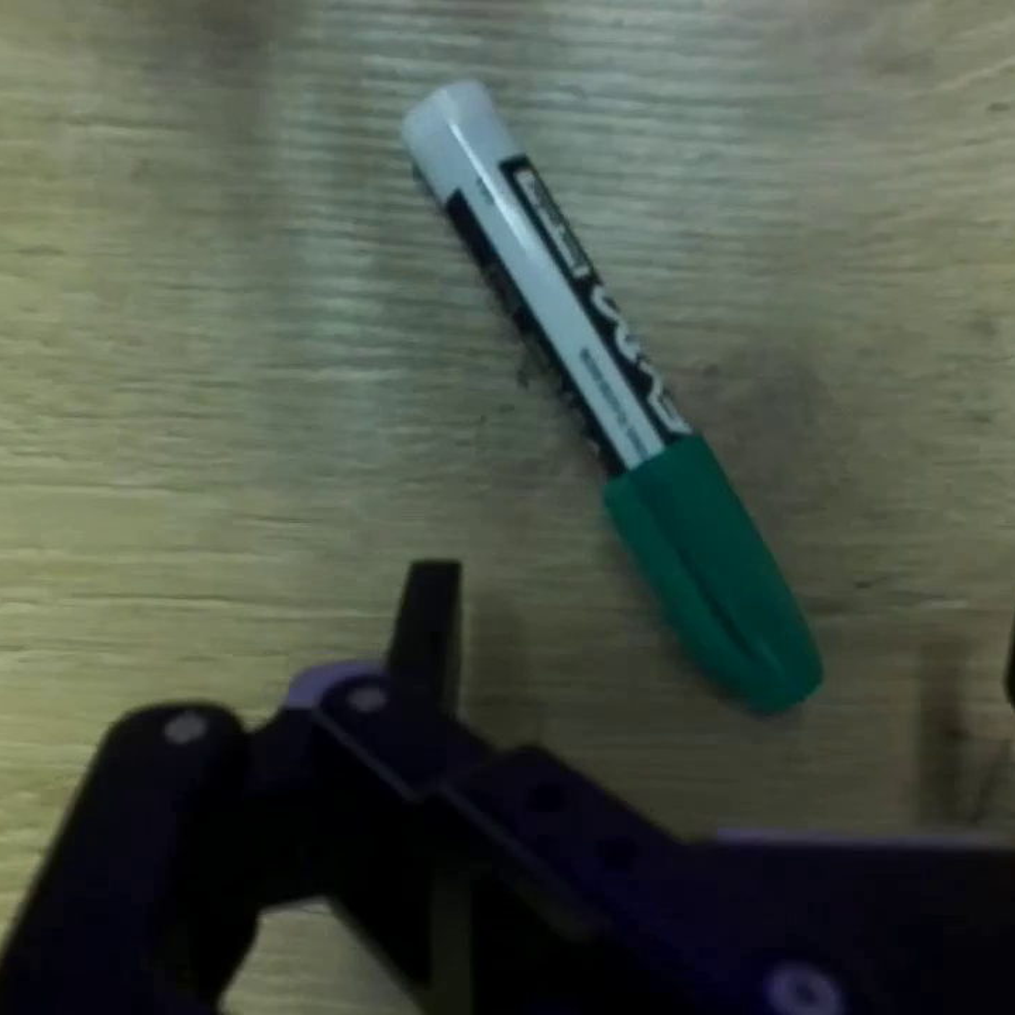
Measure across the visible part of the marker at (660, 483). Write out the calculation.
Physical size ≈ 12.6 cm
Edges: (439, 91), (787, 707)
Apparent size = sqrt((787 - 439)^2 + (707 - 91)^2) = 708 px
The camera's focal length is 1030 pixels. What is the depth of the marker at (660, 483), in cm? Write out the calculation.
Distance from the camera = focal length * physical size / apparent size = 1030 * 12.6 / 708 = 18.3 cm
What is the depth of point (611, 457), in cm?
18.5
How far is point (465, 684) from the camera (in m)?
0.203
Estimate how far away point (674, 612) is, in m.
0.184
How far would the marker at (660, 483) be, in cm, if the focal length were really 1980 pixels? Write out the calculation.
Distance from the camera = focal length * physical size / apparent size = 1980 * 12.6 / 708 = 35.2 cm
